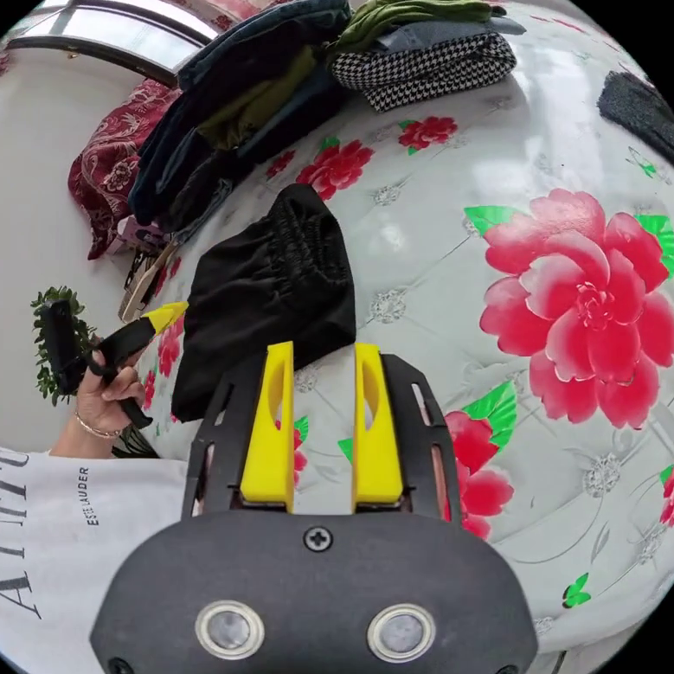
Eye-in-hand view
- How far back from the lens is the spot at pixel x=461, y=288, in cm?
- Maybe 18.7 centimeters.
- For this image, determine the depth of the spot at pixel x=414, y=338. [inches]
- About 7.9 inches from the camera.
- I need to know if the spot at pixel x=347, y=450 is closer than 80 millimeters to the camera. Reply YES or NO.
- NO
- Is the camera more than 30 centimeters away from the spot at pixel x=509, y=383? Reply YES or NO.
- NO
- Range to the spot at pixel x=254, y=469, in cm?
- Close to 6.1 centimeters.
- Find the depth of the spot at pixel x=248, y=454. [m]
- Around 0.065 meters.
